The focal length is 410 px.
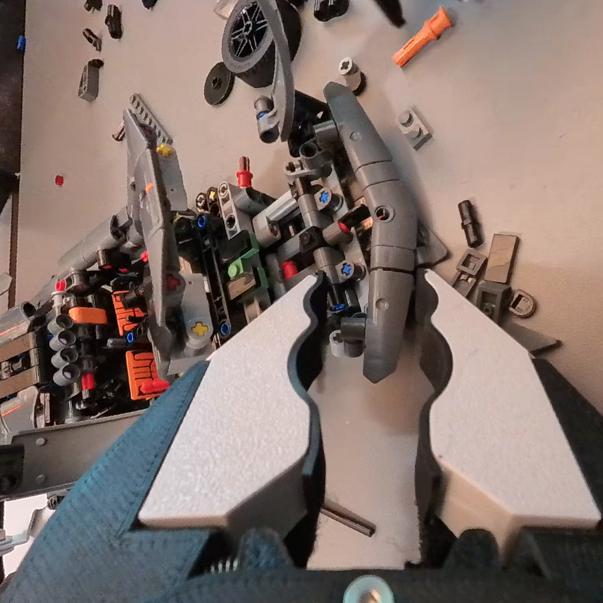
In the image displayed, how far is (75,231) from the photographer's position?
36.5 centimetres

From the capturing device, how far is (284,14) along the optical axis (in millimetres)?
201

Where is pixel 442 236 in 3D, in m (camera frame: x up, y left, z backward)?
(0.024, -0.053, -0.145)

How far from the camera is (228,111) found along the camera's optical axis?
0.242 meters

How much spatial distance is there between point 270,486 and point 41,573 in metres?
0.031

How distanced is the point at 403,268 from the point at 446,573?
101mm

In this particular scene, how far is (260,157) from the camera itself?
220 millimetres

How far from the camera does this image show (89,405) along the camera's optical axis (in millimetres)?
203

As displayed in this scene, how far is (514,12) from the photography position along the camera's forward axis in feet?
0.442

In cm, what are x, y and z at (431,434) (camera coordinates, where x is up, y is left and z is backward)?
(-2.4, -2.4, -7.1)

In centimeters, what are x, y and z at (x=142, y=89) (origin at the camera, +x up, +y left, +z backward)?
(14.4, 10.3, -31.1)

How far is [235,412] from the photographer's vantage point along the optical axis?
83 millimetres

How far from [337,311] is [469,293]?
49 mm

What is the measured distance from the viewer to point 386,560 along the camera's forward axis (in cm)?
14.6

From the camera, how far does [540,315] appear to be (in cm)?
11.8
